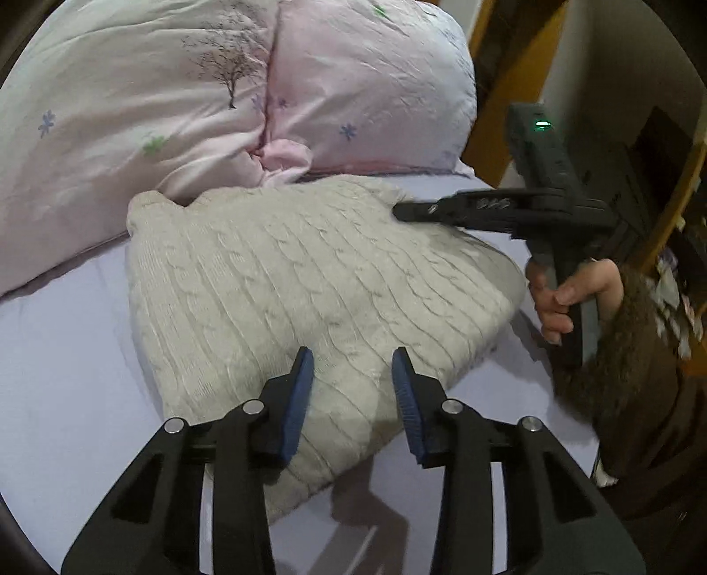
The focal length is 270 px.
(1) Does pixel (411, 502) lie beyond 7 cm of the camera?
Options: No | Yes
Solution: Yes
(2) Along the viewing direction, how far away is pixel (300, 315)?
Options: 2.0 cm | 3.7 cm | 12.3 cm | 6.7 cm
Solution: 12.3 cm
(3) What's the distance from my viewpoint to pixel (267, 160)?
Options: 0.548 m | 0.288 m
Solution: 0.288 m
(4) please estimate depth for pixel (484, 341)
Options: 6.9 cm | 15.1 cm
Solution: 15.1 cm
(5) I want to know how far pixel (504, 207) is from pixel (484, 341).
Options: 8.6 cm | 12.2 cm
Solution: 8.6 cm
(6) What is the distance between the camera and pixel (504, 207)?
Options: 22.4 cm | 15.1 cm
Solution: 15.1 cm
